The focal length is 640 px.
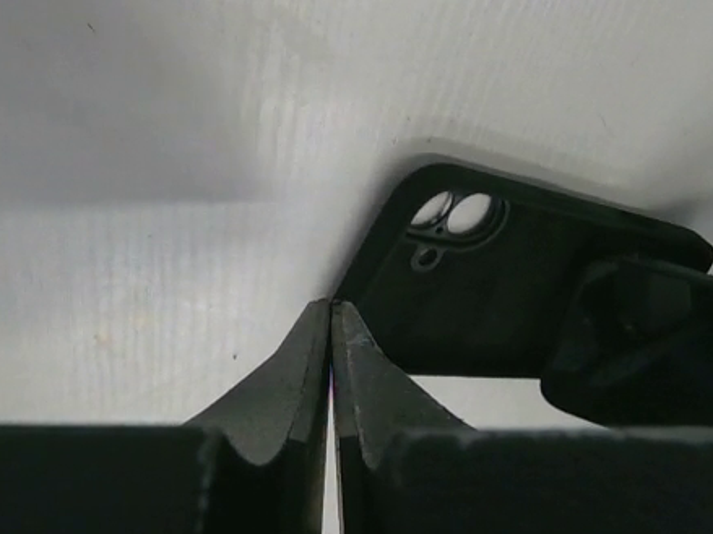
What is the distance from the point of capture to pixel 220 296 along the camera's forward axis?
17.9 centimetres

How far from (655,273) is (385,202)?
10.1 cm

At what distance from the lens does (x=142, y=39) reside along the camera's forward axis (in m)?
0.128

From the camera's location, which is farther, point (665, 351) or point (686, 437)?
point (665, 351)

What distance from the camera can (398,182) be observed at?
17.9 centimetres

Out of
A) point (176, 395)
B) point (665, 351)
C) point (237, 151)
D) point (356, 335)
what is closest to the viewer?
point (356, 335)

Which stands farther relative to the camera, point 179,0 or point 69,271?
point 69,271

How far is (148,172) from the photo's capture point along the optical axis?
0.484 ft

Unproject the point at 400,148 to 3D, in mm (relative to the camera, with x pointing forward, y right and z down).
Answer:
(172, 12, -32)

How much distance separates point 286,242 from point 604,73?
10.4 centimetres

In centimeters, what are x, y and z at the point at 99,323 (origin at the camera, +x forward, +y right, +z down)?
(16.9, -6.9, 1.5)

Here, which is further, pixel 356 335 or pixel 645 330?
pixel 645 330

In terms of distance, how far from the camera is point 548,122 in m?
0.187

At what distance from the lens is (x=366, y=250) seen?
0.606 feet

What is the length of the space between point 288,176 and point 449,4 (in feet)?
0.189

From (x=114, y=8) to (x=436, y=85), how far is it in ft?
0.262

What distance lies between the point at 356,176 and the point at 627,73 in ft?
0.288

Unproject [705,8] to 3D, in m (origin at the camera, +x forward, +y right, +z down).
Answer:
(0.183, 0.101, -0.075)

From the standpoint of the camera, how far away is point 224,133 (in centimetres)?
14.9

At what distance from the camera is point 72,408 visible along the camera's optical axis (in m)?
0.184

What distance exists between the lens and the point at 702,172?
9.13 inches

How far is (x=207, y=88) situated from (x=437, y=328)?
11.9 centimetres

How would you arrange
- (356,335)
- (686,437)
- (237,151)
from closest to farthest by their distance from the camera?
(686,437) → (356,335) → (237,151)
